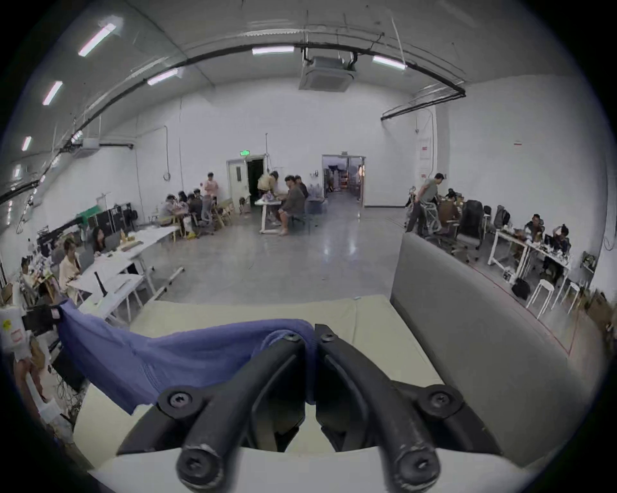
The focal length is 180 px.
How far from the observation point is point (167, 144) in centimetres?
496.5

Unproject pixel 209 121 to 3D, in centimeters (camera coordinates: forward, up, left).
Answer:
(495.1, 455.8, 357.7)

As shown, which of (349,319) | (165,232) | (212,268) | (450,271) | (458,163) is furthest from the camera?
(458,163)

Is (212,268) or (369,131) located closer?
(212,268)

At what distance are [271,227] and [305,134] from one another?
375.3cm

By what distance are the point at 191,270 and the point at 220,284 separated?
31.31 inches

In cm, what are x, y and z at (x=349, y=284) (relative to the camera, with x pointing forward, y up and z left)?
(231.8, -49.4, -53.7)

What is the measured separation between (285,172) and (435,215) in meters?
4.96

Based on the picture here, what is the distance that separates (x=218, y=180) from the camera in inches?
231.62

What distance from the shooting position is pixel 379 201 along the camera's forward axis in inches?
268.59

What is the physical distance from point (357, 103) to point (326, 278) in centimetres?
658.7

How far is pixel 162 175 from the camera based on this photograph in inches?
212.07

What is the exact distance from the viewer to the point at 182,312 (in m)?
1.07

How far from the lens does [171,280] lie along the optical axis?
2216 millimetres

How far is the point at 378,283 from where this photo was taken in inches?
91.23

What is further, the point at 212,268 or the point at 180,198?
the point at 180,198

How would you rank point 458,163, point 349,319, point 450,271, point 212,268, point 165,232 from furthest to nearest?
point 458,163
point 212,268
point 165,232
point 349,319
point 450,271

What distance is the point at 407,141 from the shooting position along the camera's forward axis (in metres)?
5.87

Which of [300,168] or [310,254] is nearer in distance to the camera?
[310,254]

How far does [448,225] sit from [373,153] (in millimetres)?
4313

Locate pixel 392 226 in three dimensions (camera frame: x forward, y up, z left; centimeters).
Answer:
(469.8, 55.7, -233.8)

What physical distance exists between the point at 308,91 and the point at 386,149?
11.934 ft

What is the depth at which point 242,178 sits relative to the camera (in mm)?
6046
